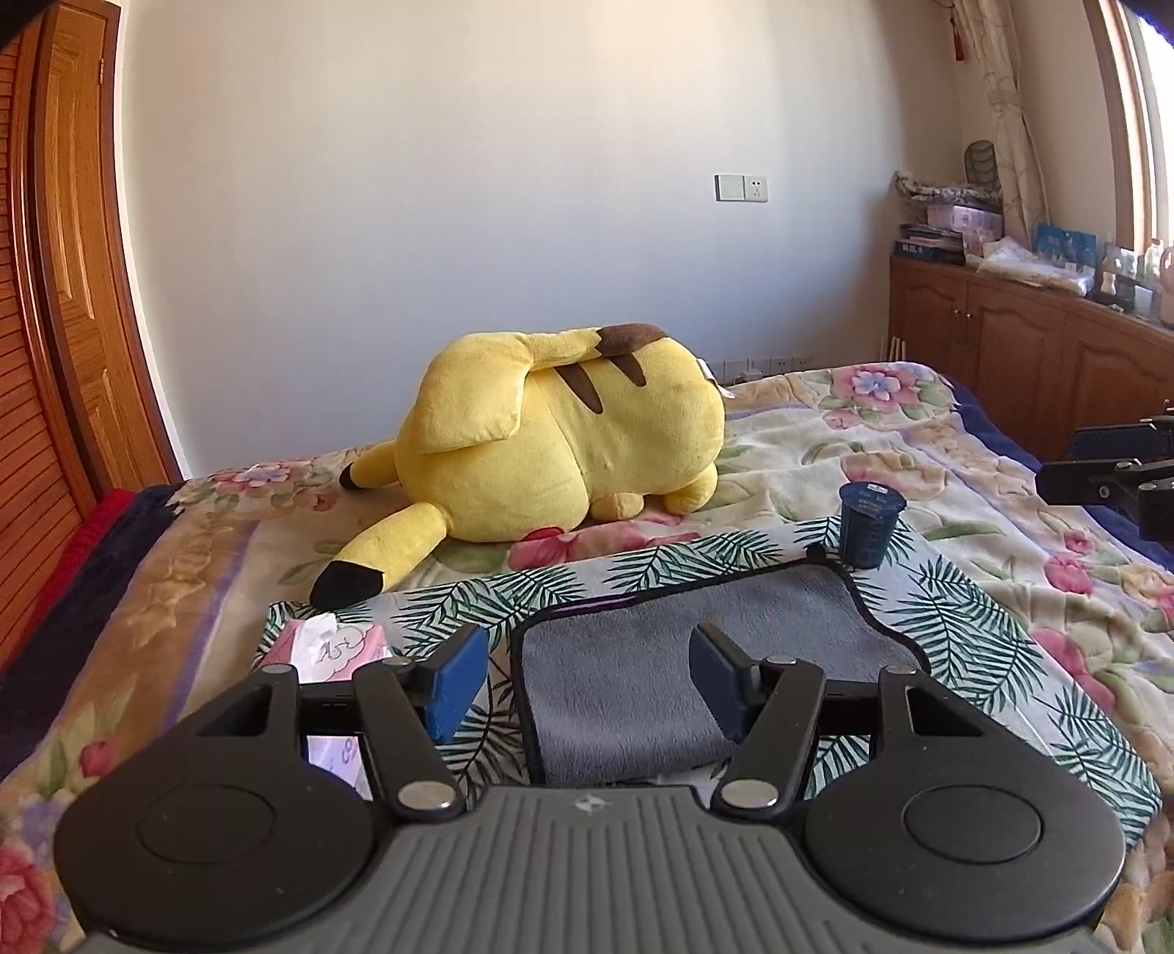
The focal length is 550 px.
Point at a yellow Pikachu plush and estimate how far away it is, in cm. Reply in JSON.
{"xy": [523, 435], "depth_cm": 55.6}
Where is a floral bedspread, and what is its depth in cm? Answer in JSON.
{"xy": [254, 534], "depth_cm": 60.8}
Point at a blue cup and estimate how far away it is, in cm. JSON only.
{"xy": [870, 508], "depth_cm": 45.3}
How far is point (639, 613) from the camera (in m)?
0.44
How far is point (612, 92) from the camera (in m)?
1.20
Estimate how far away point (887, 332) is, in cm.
165.5
